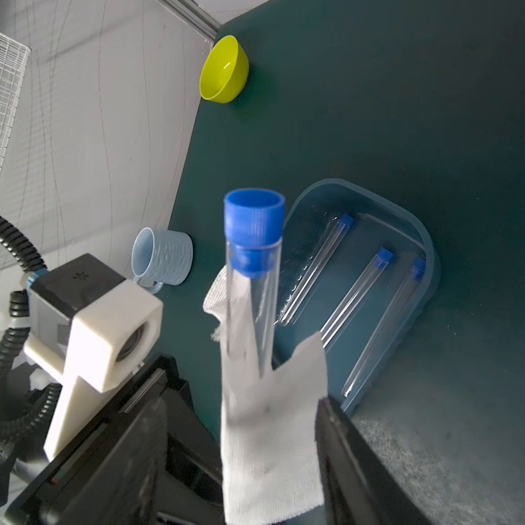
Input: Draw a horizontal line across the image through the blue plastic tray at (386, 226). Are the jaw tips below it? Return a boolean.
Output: true
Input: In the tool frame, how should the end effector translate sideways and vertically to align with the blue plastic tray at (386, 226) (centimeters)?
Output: 16.6 centimeters to the right, 5.0 centimeters down
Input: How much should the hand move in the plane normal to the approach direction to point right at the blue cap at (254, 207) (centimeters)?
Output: 0.5 centimeters to the right, 6.0 centimeters up
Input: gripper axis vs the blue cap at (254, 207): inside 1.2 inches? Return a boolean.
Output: false
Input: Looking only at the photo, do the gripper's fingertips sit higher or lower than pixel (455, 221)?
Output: lower
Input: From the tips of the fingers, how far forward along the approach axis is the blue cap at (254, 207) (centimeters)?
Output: about 1.2 centimeters
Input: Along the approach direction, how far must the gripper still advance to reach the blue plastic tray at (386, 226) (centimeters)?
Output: about 25.2 centimeters
